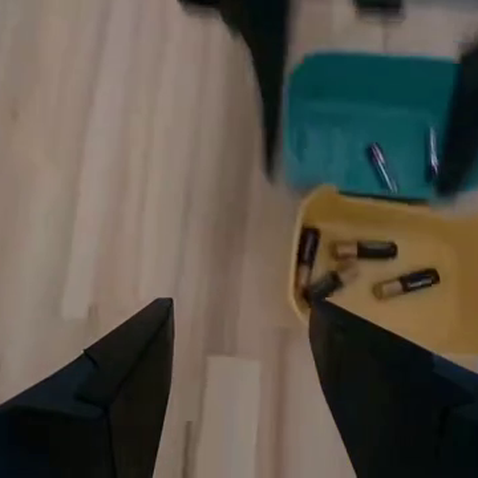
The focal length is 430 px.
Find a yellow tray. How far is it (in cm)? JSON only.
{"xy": [458, 318], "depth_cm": 32.2}
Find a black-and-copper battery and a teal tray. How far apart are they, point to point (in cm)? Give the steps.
Black-and-copper battery: at (420, 279), depth ≈ 33.4 cm
Teal tray: at (364, 98), depth ≈ 36.4 cm
Gap in the image plane ≈ 15.5 cm
Depth gap = 36.4 - 33.4 = 3.0 cm
Distance = √(gap in the image plane² + depth gap²) = √(15.5² + 3.0²) = 15.8 cm
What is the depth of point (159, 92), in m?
0.38
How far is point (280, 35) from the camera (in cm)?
16.6
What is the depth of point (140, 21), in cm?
39.0
